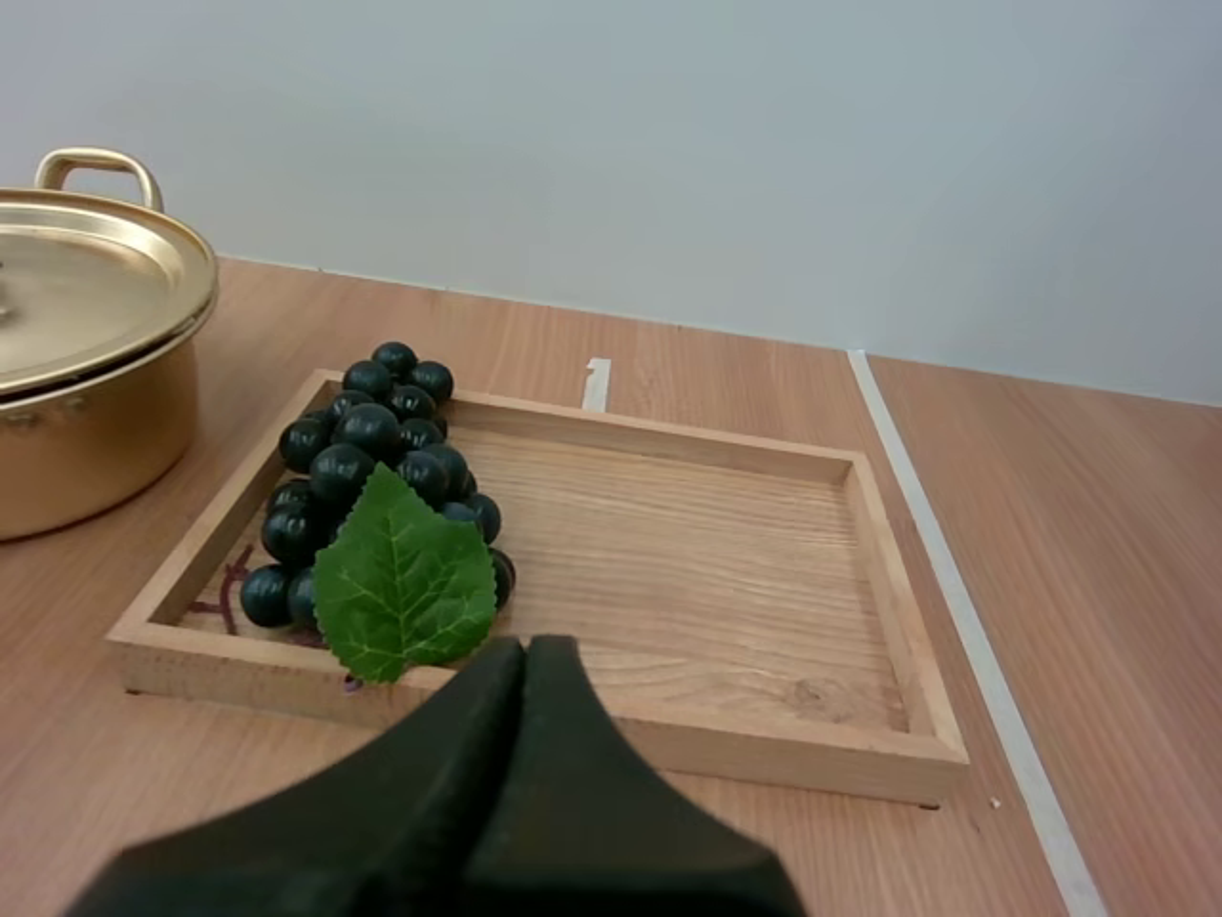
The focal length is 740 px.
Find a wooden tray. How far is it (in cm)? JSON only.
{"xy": [722, 574], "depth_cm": 29.7}
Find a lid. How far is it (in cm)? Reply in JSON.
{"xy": [104, 277], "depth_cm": 28.9}
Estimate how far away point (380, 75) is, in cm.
40.4
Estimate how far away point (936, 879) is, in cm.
21.9
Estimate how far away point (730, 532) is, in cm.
31.7
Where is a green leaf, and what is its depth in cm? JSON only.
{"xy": [405, 583], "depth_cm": 22.0}
